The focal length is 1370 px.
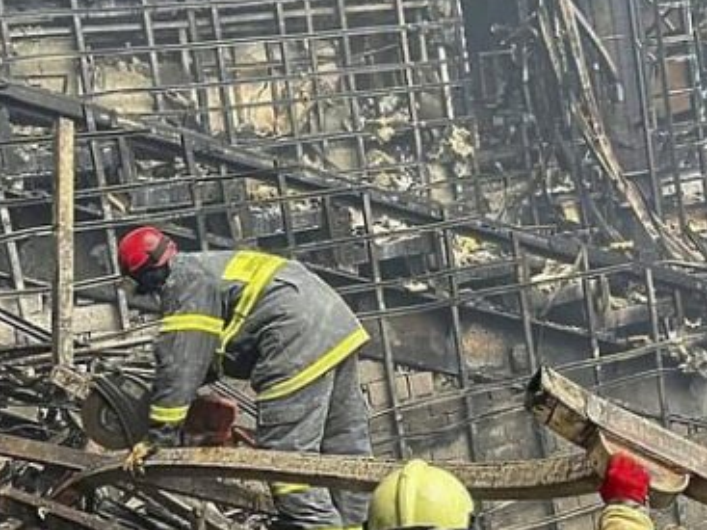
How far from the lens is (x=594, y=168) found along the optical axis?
46.0 feet

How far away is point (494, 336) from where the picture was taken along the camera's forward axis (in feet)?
38.0

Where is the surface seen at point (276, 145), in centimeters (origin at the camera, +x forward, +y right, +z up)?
(1259, -71, 109)

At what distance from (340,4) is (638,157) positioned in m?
3.53

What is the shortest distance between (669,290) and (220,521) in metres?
7.66

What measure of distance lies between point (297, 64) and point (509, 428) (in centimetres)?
407

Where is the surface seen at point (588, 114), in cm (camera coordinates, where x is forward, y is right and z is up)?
(1392, 236, 150)

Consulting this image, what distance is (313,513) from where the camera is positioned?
5645 mm

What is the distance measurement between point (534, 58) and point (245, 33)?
3097 mm

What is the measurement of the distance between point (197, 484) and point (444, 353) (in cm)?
670

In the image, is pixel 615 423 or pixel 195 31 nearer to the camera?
pixel 615 423

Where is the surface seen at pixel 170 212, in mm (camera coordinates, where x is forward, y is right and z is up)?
(10377, -1389, 393)

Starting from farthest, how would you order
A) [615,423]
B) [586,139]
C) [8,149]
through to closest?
1. [586,139]
2. [8,149]
3. [615,423]

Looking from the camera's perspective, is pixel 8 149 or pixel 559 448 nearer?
pixel 8 149

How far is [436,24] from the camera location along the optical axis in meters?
14.0

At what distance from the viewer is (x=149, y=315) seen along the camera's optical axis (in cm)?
1034

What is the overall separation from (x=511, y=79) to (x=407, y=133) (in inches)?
56.7

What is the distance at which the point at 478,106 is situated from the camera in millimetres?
14105

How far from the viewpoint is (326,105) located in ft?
43.5

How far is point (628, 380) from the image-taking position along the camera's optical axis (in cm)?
1206

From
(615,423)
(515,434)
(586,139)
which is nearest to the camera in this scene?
(615,423)

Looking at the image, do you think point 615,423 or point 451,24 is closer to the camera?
point 615,423

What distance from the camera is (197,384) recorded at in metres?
5.70
